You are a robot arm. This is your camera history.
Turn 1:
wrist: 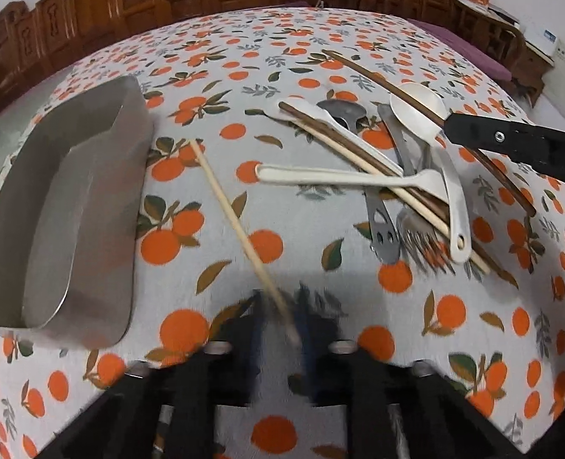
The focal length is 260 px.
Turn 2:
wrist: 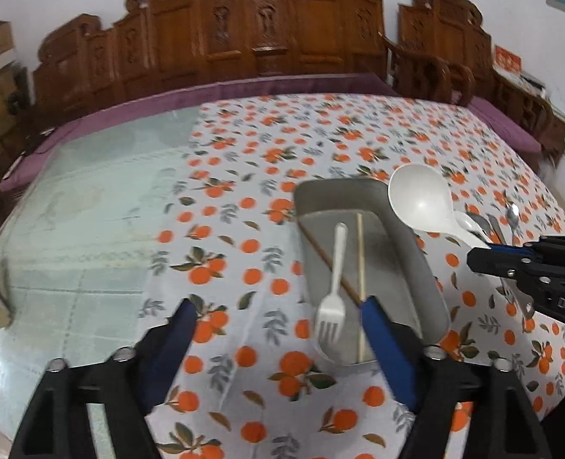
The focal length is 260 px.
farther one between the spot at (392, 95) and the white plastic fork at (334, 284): The spot at (392, 95)
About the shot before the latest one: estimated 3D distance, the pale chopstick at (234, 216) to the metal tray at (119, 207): 7.1 cm
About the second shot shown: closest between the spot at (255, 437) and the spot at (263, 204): The spot at (255, 437)
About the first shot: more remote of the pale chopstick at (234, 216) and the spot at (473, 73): The spot at (473, 73)
